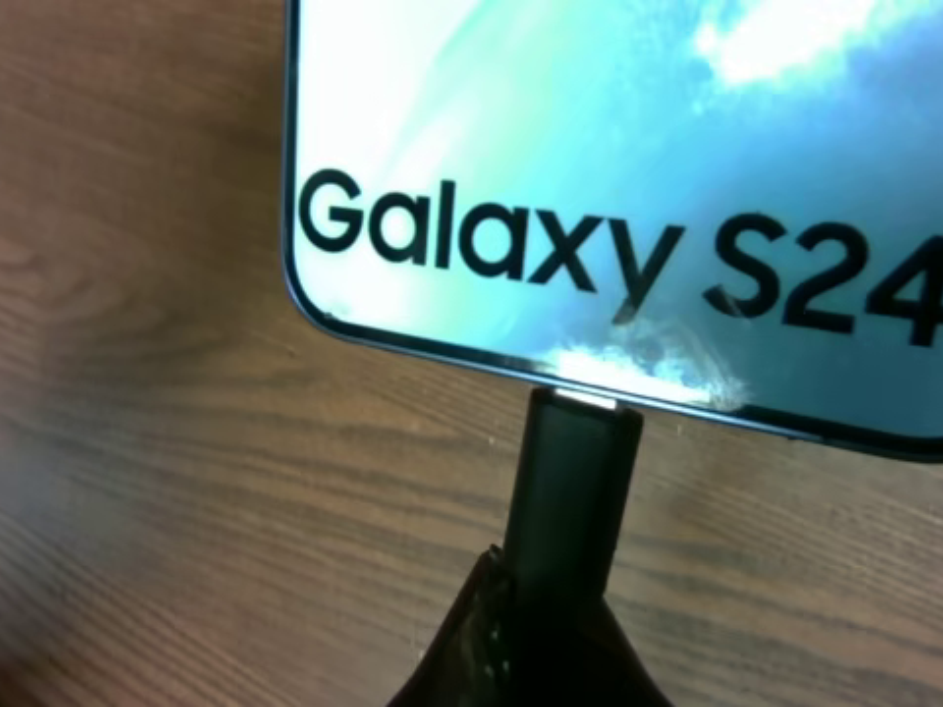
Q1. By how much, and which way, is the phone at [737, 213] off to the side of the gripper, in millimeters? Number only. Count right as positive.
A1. +17

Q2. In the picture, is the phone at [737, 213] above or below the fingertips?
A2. above

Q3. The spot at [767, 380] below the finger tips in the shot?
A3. no

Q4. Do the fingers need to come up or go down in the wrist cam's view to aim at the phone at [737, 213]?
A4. up

